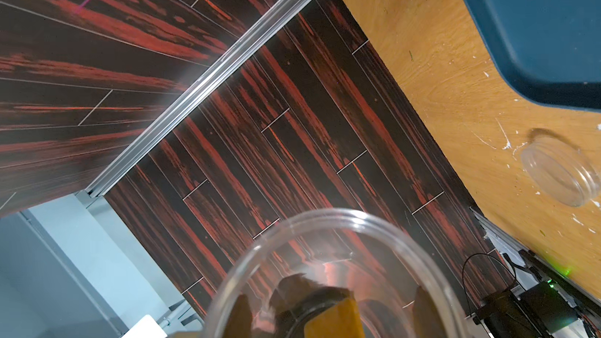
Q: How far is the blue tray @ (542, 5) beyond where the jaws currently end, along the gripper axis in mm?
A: 116 mm.
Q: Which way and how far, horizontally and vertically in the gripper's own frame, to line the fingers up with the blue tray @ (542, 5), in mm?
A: Right by 129 mm, up by 103 mm.
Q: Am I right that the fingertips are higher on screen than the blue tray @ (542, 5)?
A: No.
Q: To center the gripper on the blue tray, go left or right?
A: Right.
